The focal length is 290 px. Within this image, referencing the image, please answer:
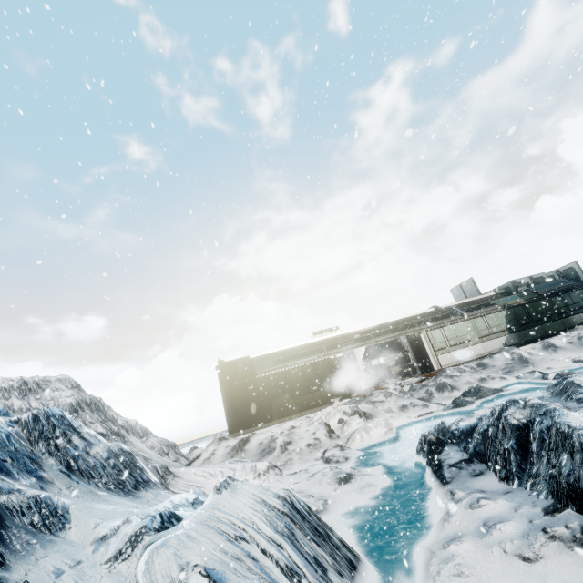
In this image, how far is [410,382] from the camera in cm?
1755

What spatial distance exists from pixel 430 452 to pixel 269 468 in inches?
200

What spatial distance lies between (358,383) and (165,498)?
14000 mm

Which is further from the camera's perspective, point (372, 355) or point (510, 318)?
point (372, 355)

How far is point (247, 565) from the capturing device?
3.43m

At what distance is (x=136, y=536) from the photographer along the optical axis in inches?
171

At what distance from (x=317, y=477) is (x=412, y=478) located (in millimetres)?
2387

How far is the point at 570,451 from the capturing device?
3.85 metres

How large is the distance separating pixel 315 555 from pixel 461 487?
320 cm

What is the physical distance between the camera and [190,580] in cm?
301

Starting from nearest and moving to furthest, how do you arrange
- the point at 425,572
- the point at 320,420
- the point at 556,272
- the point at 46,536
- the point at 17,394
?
the point at 425,572, the point at 46,536, the point at 17,394, the point at 320,420, the point at 556,272

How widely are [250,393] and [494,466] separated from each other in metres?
14.0

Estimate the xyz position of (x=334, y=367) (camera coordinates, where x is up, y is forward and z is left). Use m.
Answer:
(-4.99, 19.12, -2.84)

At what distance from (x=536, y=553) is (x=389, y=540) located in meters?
2.41

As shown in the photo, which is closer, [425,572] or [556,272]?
[425,572]

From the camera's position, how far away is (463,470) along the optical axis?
19.4 ft

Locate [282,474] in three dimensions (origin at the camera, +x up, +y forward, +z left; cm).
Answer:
(-605, 966, 29)

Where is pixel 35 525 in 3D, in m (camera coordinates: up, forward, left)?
(-3.87, 4.82, 4.23)

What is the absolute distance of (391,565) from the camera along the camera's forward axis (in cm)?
443

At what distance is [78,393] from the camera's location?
11883 millimetres

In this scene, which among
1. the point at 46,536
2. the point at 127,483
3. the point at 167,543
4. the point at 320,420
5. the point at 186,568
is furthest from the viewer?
the point at 320,420

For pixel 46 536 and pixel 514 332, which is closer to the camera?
pixel 46 536

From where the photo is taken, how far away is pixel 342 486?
7.08 m
